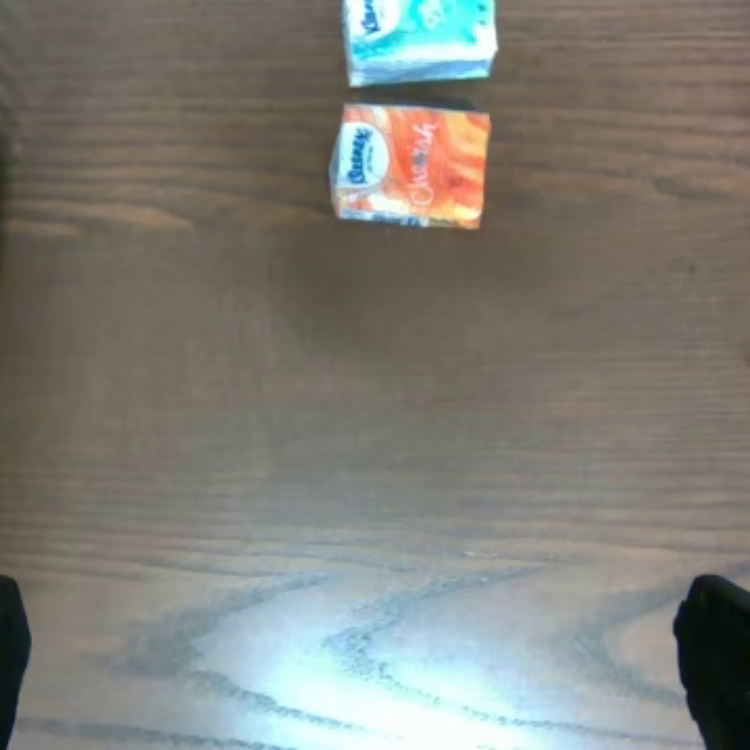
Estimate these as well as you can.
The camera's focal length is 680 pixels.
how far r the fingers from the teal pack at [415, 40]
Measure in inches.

Around 12.3 inches.

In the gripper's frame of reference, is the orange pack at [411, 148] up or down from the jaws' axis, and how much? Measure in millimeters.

Up by 27 millimeters.

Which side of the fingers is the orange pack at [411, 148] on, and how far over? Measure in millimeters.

Right by 32 millimeters.

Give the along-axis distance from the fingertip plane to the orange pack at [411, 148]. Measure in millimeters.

Around 273 millimeters.

